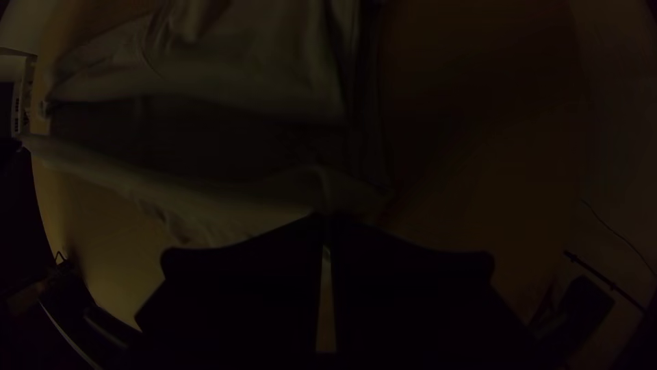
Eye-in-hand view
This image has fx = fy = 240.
Along the viewing direction, how far away is point (160,118)?
A: 90 millimetres
B: 151 millimetres
C: 253 millimetres
D: 54 millimetres
Answer: B
Please tell me the depth of the shirt at (226,199) as seen from the camera.
A: 73 millimetres
B: 157 millimetres
Answer: B
Looking from the camera, how much further away is point (184,159) than point (286,23)?
A: 47 millimetres
B: 23 millimetres
Answer: B
What's the camera depth reading for point (454,201)?
A: 320 millimetres
B: 178 millimetres
C: 575 millimetres
Answer: B
distance from camera to point (239,29)?
A: 137 millimetres
B: 436 millimetres
C: 244 millimetres
Answer: A
How far does point (324,117) lie from the point of view of this shot?
A: 66 millimetres
B: 144 millimetres
C: 316 millimetres
Answer: B
How far is the shirt at (226,199) located from point (286,23)?
A: 39 millimetres
B: 71 millimetres
C: 127 millimetres
Answer: C
How far does the camera sit from point (229,104)?
A: 146 millimetres
B: 90 millimetres
Answer: A
